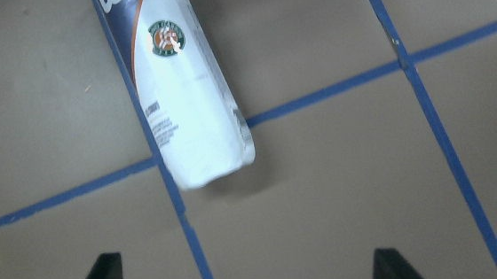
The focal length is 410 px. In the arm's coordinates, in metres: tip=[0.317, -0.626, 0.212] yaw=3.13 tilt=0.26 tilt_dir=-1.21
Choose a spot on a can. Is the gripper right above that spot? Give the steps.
Can: pixel (193, 116)
Where the gripper would land: (254, 209)
Error right in the picture ≈ -0.041 m
Error up in the picture ≈ 0.077 m
Picture right, in the arm's axes = (cos(yaw), sin(yaw)) = (cos(3.13), sin(3.13)) = (-1.000, 0.012)
Picture up, in the arm's axes = (-sin(yaw), cos(yaw)) = (-0.012, -1.000)
Move = error right × picture right + error up × picture up = -0.041 × (-1.000, 0.012) + 0.077 × (-0.012, -1.000) = (0.040, -0.077) m
New position = tip + move = (0.317, -0.626) + (0.040, -0.077) = (0.357, -0.703) m
Length of the move = √(0.040² + (-0.077)²) = 0.087 m
Lined up (within 0.02 m)? 0.087 ≥ 0.02, so no
